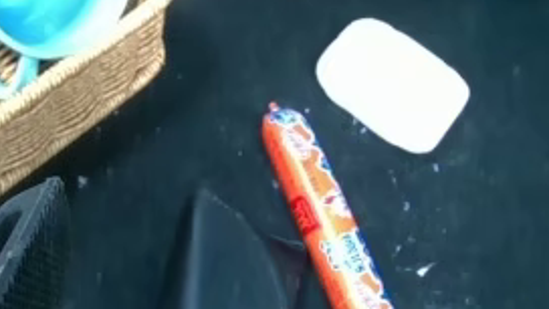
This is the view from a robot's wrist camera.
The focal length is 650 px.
[request] Suppose the image is mirrored top-to-bottom; is the white soap bar near x=388, y=81 then positioned lower in it than the orange-red sausage stick near x=317, y=204?
[reply] yes
[request] In which direction, right or left, would the white soap bar near x=388, y=81 travel across the frame if it were taken away from the middle?
[reply] right
